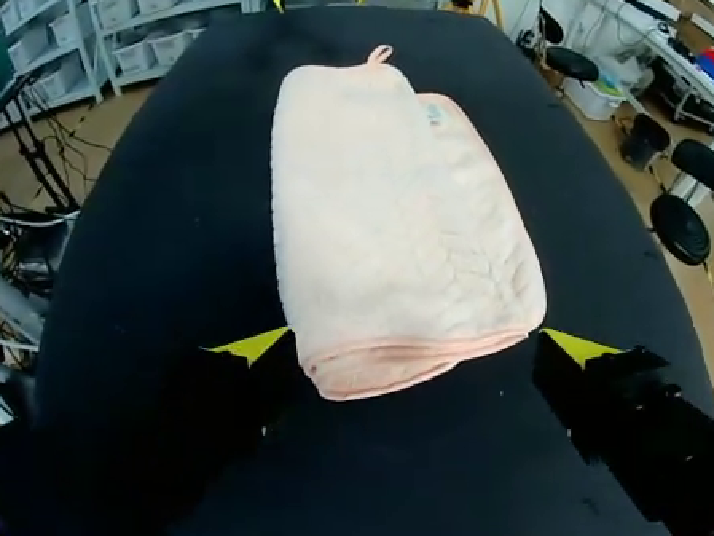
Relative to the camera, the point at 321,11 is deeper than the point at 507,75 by 14.6 cm.
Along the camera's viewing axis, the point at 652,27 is 89.3 cm out.
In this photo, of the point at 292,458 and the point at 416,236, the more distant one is the point at 416,236.
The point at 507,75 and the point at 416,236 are 38.7 cm apart.
